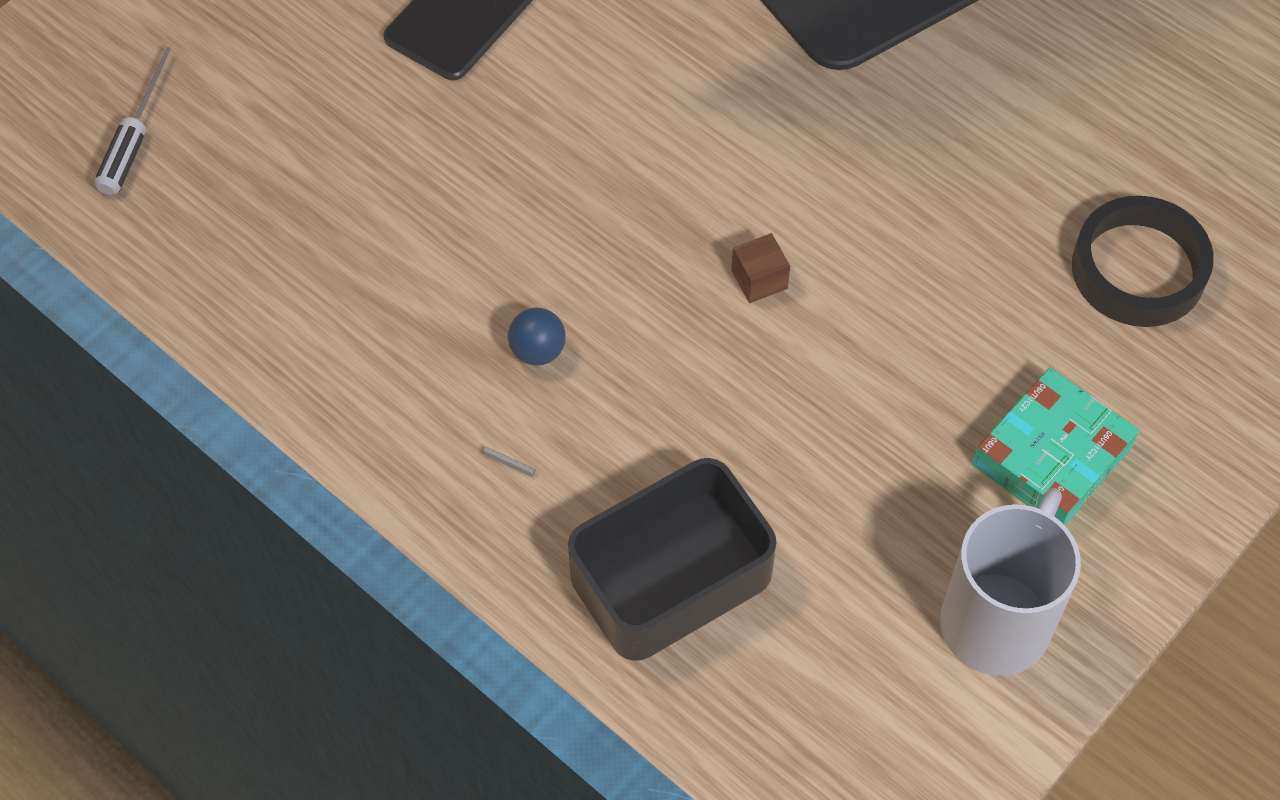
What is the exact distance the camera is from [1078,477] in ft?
4.418

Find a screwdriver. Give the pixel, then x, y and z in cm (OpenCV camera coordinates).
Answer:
(125, 145), at (-37.2, -18.4, 148.7)

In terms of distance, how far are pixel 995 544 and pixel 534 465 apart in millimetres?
311

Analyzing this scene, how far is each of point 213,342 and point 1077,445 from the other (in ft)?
1.950

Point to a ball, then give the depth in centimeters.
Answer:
(536, 336), 138.8 centimeters

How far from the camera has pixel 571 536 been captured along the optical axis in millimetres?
1303

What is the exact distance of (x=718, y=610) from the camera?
131.9 centimetres

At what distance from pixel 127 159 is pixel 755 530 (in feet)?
1.769

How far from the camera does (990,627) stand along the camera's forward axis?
1250 mm

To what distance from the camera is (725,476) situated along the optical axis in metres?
1.328

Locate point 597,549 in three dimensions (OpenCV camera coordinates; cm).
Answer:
(-2.8, 9.8, 134.4)

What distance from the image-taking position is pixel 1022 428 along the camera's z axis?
136.4 centimetres

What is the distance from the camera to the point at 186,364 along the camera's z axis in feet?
4.662

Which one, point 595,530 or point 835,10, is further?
point 835,10

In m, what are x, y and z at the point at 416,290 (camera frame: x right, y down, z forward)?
(-0.158, -0.077, 1.450)

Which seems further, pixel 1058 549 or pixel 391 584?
pixel 1058 549

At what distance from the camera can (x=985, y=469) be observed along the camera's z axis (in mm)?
1372

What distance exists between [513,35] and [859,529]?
47.9 cm

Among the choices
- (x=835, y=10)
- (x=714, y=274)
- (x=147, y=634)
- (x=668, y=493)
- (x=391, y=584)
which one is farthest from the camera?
(x=835, y=10)
